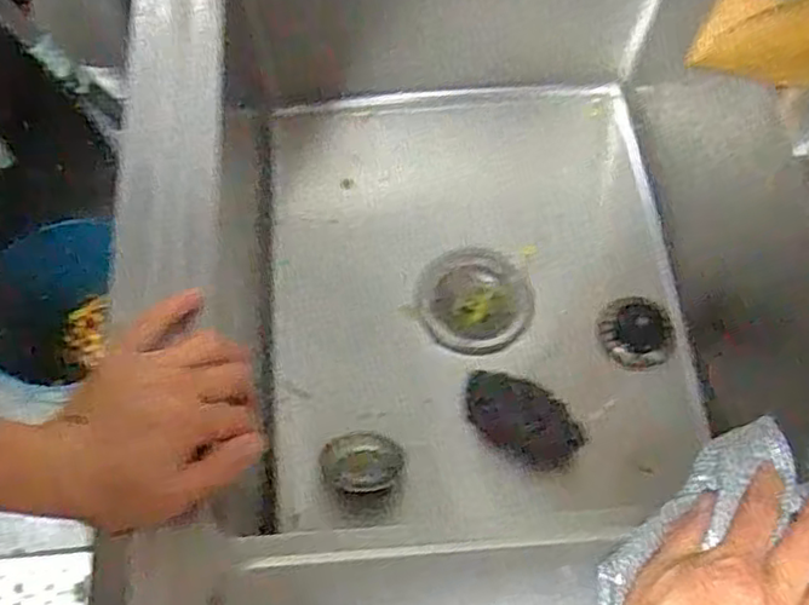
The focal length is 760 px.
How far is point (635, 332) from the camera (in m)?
0.725
